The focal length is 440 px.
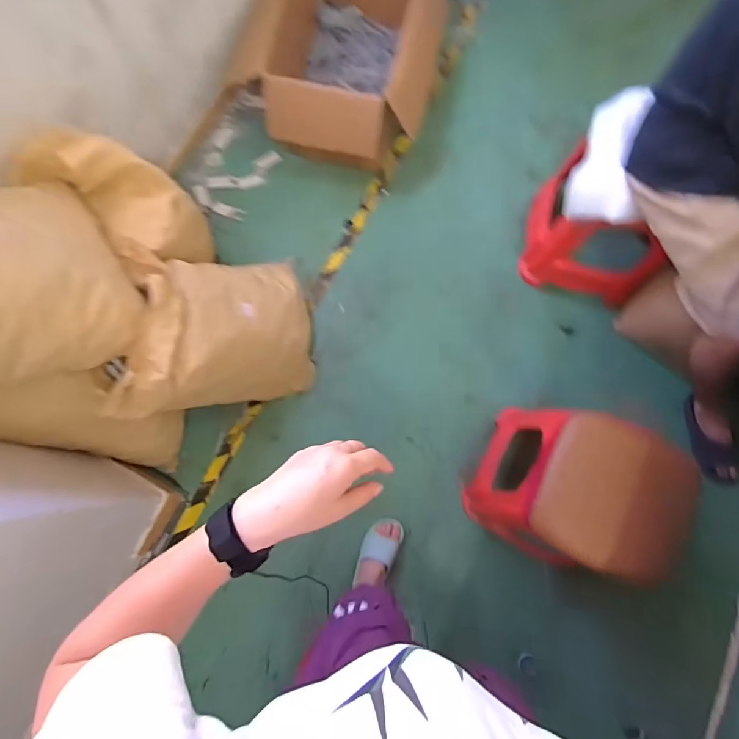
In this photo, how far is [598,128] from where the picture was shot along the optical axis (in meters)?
1.035

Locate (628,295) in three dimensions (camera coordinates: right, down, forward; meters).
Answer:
(0.758, -0.217, 1.289)

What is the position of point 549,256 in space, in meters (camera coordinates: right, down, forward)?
(0.549, -0.346, 1.343)

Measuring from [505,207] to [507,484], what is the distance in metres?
0.850

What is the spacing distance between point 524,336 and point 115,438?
48.31 inches

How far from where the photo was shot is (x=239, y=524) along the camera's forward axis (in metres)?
0.349

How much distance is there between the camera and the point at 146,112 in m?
1.332

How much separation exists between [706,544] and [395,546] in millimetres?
904

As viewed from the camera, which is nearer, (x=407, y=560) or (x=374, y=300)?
(x=407, y=560)

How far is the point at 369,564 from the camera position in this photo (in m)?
1.236

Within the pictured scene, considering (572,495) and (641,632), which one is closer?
(572,495)

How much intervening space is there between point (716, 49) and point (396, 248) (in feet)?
2.785

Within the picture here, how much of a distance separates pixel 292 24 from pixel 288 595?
1669 mm

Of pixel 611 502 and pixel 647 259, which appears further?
pixel 647 259

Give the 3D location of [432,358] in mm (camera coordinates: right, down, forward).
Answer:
(200, -34, 1390)

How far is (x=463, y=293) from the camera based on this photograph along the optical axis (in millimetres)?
1410

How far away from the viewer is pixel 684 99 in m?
0.818

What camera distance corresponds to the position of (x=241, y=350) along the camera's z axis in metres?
1.130

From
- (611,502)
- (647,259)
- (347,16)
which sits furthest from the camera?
(347,16)

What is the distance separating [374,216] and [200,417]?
2.789 ft

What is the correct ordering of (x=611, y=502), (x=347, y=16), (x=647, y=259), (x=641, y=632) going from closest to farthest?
(x=611, y=502) < (x=647, y=259) < (x=641, y=632) < (x=347, y=16)

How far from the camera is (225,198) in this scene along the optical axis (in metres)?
1.503

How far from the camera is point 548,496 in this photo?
891mm
